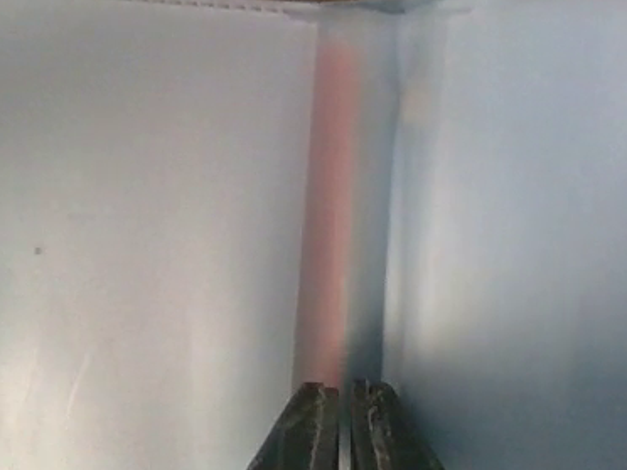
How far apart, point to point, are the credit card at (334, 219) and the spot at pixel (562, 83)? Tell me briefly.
~35 mm
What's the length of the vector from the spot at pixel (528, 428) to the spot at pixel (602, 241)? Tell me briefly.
Around 25 mm.
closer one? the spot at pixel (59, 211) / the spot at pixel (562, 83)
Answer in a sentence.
That would be the spot at pixel (562, 83).
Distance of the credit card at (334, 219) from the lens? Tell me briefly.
93 mm or so.
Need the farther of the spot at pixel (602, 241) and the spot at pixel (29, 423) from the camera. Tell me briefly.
Probably the spot at pixel (29, 423).
